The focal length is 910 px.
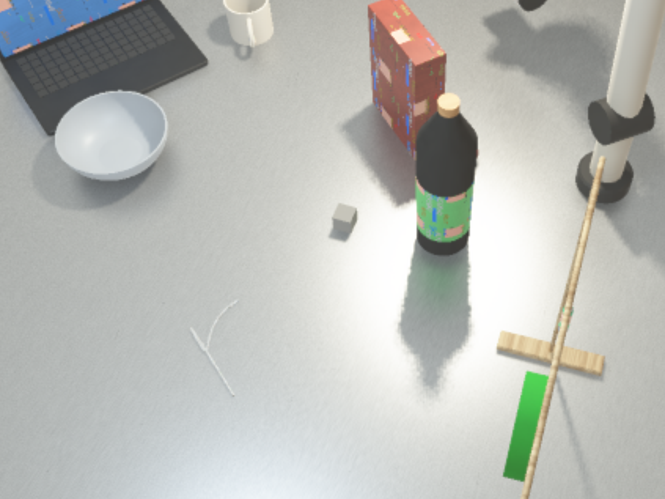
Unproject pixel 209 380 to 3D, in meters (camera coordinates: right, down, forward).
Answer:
(-0.176, 0.190, 1.357)

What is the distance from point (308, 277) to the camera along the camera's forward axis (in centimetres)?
144.1

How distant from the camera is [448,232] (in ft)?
4.56

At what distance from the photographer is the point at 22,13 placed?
5.559 feet

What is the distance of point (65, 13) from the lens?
173.3 centimetres

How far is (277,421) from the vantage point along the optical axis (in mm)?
1312

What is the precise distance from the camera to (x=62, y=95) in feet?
5.51

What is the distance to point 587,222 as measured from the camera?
90.4 cm

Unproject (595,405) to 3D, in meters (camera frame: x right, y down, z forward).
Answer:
(0.380, 0.226, 1.282)

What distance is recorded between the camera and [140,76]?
1.69 metres

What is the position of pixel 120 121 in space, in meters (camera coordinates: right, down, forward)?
(-0.363, -0.220, 1.632)

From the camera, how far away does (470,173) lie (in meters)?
1.29
